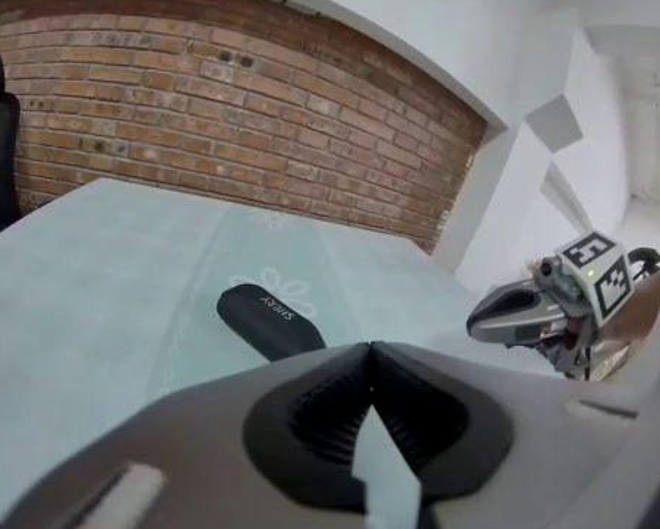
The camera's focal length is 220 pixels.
The estimated depth of the brick wall at pixel x=229, y=116 from the camera is 0.587 m.
The picture puts the spot at x=308, y=103 at a depth of 0.614 m.
The distance of the black case at pixel x=271, y=318 from the brick wall at pixel x=229, y=116 is about 0.667 m.
Depth comparison of the black case at pixel x=271, y=318 and the spot at x=529, y=109: the farther is the spot at x=529, y=109.
The spot at x=233, y=368 sits 0.241 m from the camera.
The depth of the spot at x=328, y=119 is 0.655 m.
The range from the camera to the spot at x=479, y=160 is 0.826 m.
